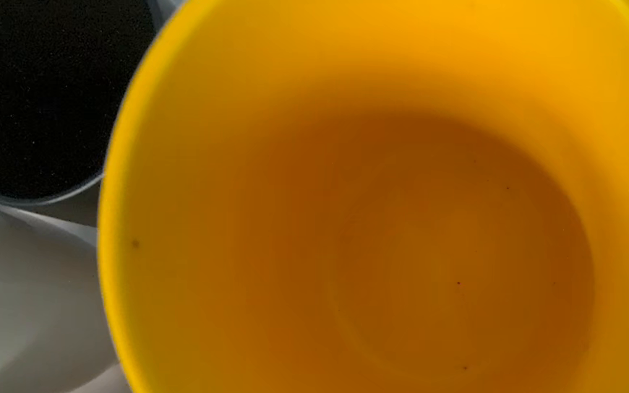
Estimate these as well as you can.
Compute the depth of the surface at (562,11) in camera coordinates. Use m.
~0.065m
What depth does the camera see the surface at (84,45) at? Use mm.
~213mm
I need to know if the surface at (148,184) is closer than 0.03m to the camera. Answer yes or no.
No
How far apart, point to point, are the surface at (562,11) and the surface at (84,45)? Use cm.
~18.9cm
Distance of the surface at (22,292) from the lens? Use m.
~0.191m
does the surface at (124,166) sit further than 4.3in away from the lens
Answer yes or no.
No
